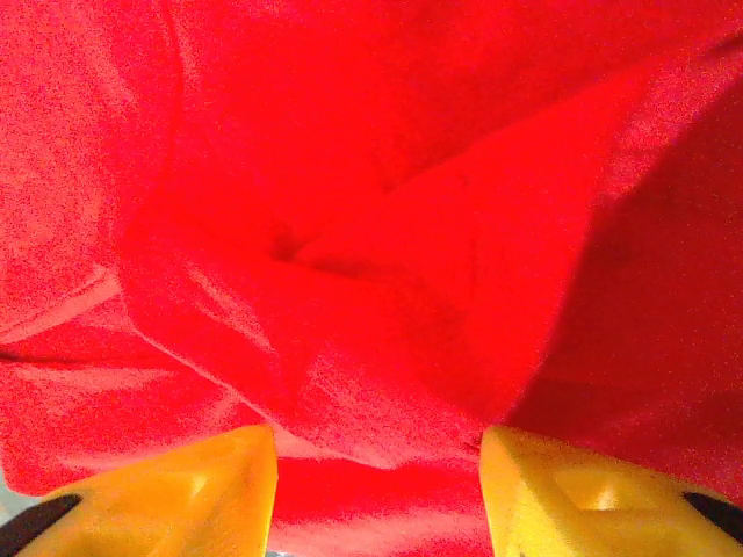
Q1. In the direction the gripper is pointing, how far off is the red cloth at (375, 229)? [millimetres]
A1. 30 millimetres forward.

